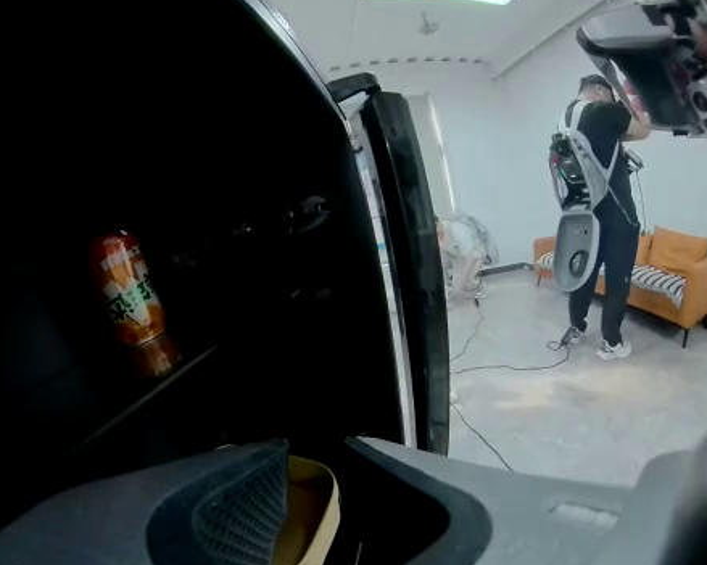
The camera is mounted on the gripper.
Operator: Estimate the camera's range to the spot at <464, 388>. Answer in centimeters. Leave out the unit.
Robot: 125.0
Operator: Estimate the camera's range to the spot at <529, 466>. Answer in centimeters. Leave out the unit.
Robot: 68.3
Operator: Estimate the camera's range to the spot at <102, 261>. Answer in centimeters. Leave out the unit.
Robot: 14.7
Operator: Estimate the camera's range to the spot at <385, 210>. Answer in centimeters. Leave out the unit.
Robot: 24.5
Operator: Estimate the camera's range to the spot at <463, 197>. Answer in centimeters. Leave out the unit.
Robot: 334.3
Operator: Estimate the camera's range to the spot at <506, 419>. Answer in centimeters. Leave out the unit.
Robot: 94.7
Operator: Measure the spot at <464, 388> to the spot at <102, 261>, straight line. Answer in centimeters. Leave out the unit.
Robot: 151.6
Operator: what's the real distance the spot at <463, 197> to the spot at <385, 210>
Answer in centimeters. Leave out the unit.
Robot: 362.9
